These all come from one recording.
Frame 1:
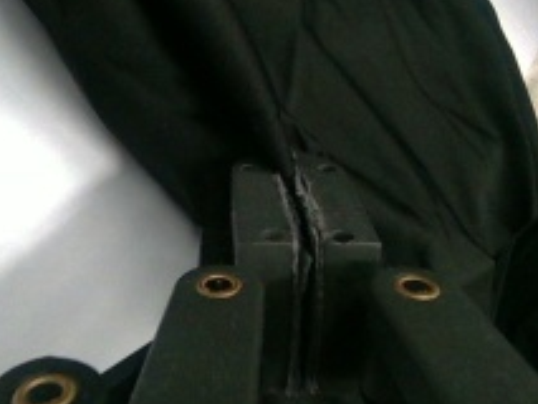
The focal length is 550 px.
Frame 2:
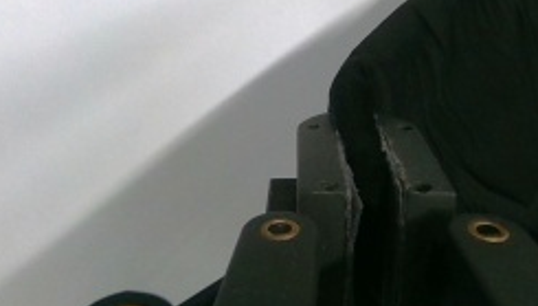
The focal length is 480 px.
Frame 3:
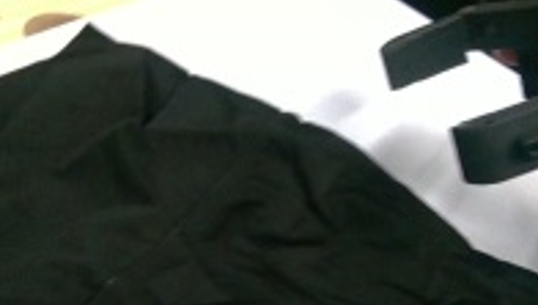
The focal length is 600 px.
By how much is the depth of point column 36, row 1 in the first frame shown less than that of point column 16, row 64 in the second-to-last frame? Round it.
0.07 m

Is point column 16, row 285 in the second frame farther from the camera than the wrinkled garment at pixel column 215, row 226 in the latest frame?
No

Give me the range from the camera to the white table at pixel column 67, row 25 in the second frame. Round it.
0.17 m

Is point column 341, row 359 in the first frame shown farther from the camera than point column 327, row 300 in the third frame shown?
No

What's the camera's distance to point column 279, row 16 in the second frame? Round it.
0.19 m

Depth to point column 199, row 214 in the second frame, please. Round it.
0.15 m

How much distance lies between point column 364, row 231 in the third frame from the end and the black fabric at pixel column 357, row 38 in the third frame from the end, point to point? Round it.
0.09 m

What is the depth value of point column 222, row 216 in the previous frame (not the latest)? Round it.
0.16 m

